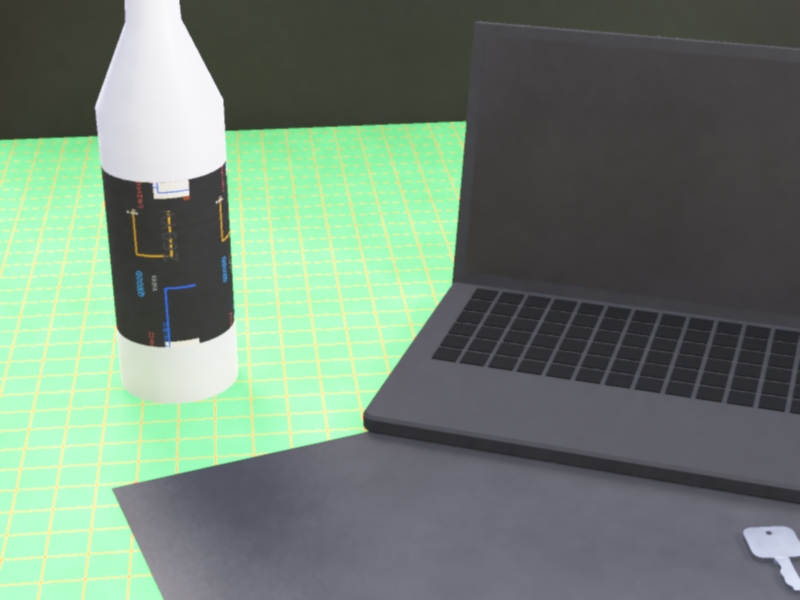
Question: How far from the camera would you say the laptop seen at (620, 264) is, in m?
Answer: 1.042 meters

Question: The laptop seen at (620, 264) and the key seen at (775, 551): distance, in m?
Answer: 0.297 meters

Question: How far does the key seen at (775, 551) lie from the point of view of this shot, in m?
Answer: 0.796 meters

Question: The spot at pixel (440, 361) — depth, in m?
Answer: 0.971 meters

